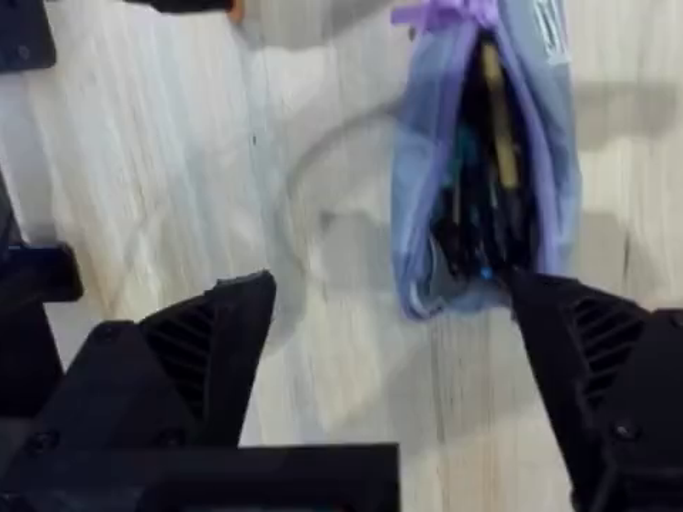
Q: What is the Euclidean distance between point (676, 334) and the bag located at (487, 158) (cm)? A rough figure will do.
A: 20
Q: How far off is point (114, 334) from whoever took this picture (cm)? A rough figure will do.
A: 12
Q: Please compare the bag located at (487, 158) and point (355, 105) and say which is nearer to the camera.
A: bag located at (487, 158)
Q: Report the depth value at point (595, 249). (Unit: cm) A rough figure will do.
A: 33
